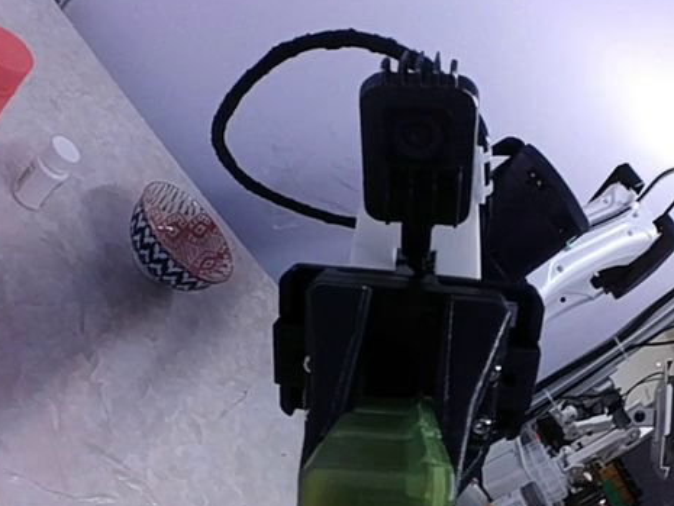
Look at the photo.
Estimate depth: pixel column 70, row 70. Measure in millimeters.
562 mm.
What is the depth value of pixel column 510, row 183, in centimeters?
25.4 cm.
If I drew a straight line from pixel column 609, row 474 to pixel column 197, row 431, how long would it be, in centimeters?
430.8 cm.
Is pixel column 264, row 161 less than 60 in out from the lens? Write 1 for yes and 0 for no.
1
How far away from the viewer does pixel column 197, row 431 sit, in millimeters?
388 mm.
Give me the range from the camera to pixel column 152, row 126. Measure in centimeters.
74.6 cm.
